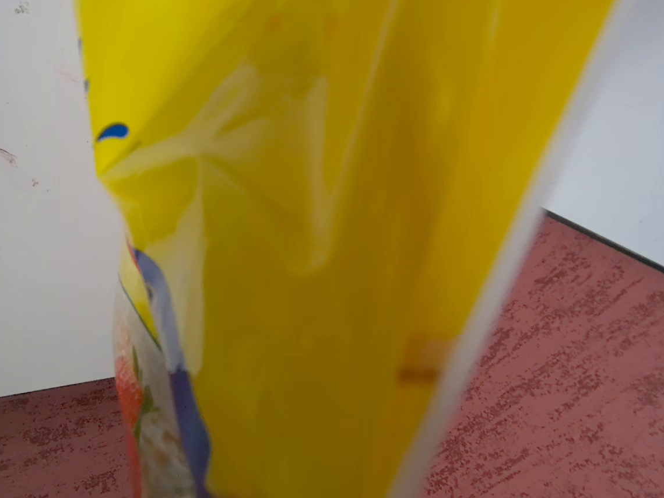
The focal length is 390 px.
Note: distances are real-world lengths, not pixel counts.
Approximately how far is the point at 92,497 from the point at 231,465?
1.931ft

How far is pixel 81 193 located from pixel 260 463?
329 mm

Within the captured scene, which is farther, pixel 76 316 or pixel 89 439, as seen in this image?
pixel 89 439

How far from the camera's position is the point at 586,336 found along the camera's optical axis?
20.56 inches

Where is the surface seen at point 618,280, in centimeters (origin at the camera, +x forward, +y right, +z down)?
(50.4, 30.7, 3.1)

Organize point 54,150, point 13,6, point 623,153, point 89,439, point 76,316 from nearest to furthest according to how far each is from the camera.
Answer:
point 13,6 → point 54,150 → point 623,153 → point 76,316 → point 89,439

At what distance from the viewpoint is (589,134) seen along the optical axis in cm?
36.7

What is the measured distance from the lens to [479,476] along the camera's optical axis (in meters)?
0.603

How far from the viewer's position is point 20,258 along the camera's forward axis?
0.314 meters

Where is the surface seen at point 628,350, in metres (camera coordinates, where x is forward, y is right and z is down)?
(0.498, 0.312, 0.101)

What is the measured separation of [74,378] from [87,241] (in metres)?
0.243

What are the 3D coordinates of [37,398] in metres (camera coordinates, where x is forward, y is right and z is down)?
(0.508, -0.431, 0.205)

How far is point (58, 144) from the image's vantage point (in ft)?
0.875

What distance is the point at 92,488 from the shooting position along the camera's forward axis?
0.486m

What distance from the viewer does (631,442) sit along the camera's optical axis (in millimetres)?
495

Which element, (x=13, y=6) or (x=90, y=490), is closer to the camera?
(x=13, y=6)

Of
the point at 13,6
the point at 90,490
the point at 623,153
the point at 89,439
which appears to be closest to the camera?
the point at 13,6

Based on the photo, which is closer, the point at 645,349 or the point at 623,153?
the point at 623,153

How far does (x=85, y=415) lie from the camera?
1.757ft

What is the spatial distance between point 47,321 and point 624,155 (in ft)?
1.844

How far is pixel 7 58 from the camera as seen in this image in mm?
214

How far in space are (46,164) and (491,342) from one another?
0.571 meters

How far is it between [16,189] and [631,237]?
0.524 m
